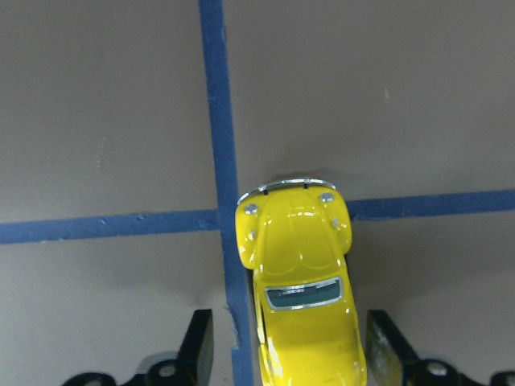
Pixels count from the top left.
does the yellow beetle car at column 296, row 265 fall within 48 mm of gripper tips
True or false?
true
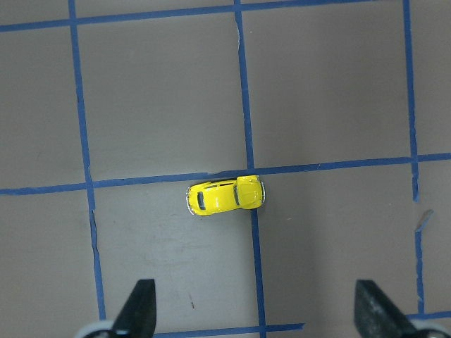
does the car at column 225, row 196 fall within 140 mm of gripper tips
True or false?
false
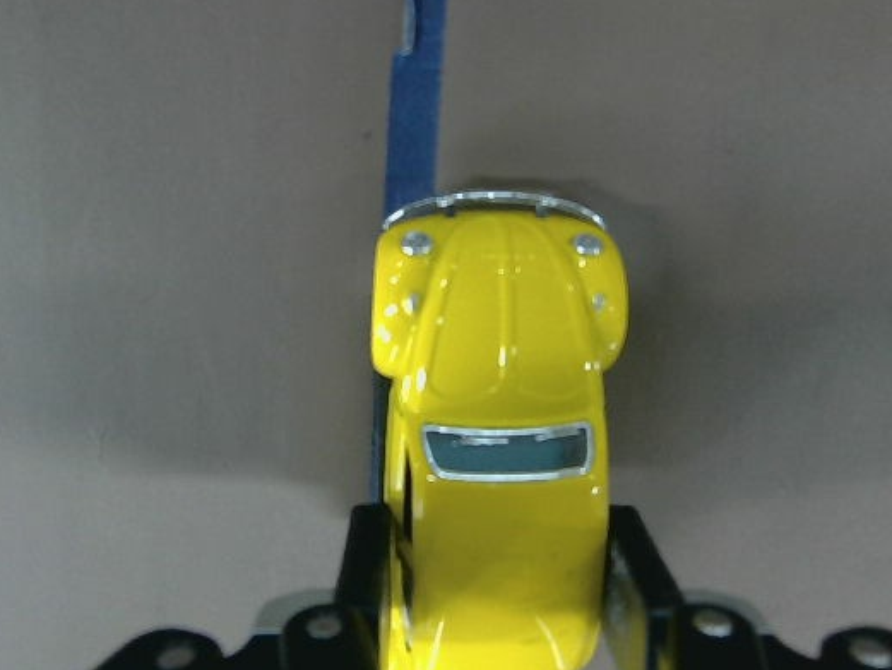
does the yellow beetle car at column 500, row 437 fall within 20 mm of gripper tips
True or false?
false
